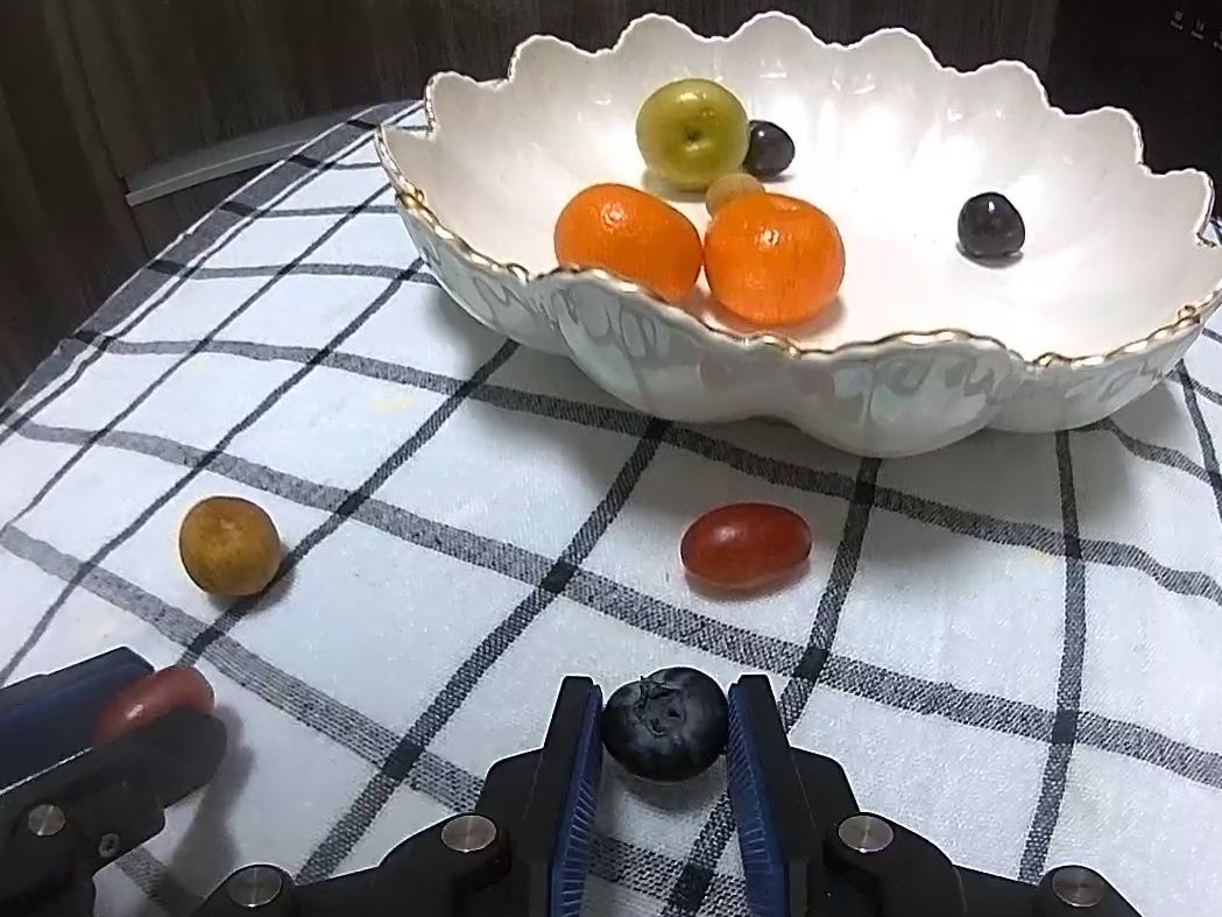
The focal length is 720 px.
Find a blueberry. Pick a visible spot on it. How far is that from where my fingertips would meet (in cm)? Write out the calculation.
Where the fingertips would meet: pixel (670, 702), depth ≈ 12.9 cm
Blueberry: pixel (664, 725), depth ≈ 11.5 cm
Ahead = object depth − fingertip depth = 11.5 − 12.9 = -1.4 cm
Right of the fingertips ≈ -0.1 cm
Down from the fingertips ≈ 0.0 cm
Distance = √(ahead² + right² + down²) = √((-1.4)² + (-0.1)² + 0.0²) = 1.4 cm
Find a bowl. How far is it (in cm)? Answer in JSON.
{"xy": [885, 390], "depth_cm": 12.8}
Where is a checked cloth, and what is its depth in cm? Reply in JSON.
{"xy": [1118, 634], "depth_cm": 14.8}
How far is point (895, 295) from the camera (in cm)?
23.4
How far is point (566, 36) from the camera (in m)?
0.563
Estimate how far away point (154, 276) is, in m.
0.265
